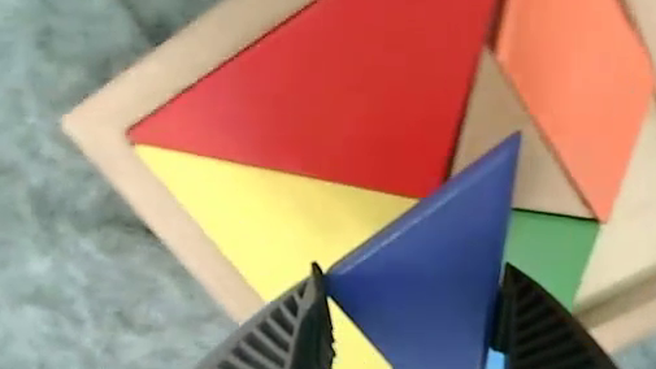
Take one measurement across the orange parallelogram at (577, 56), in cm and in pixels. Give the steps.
Real size ≈ 2.3 cm
Endpoints: (515, 89), (633, 28)
Apparent size = √((633 − 515)² + (89 − 28)²) = 133 px
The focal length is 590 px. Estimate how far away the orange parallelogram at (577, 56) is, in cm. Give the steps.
Distance from the camera = focal length × real size / apparent size = 590 × 2.3 / 133 = 10.2 cm
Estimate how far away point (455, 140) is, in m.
0.116
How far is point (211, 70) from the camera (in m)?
0.110
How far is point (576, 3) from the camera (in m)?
0.105
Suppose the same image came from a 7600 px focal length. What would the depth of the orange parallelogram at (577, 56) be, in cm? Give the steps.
Distance from the camera = focal length × real size / apparent size = 7600 × 2.3 / 133 = 131.4 cm
